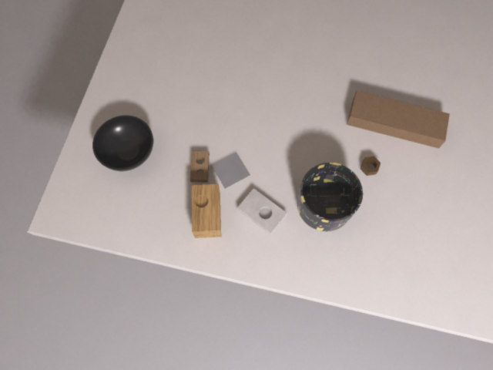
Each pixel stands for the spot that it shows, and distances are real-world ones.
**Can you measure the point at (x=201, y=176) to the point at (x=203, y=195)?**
~0.08 meters

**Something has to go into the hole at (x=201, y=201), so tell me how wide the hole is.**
~0.03 meters

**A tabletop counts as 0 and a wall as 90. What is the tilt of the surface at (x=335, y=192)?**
~0°

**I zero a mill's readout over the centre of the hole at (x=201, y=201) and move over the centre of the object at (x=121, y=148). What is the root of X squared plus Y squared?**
~0.24 meters

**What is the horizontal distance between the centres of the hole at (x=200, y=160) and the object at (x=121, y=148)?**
~0.18 meters

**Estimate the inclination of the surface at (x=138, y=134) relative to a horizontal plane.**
~35°

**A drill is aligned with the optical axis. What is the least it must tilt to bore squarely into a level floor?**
~21°

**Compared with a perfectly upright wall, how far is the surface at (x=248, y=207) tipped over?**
~90°

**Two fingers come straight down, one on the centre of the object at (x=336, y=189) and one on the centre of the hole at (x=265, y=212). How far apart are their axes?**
~0.14 meters

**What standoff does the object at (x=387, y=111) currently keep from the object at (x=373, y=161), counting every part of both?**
~0.07 meters

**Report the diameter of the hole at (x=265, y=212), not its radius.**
~0.03 meters

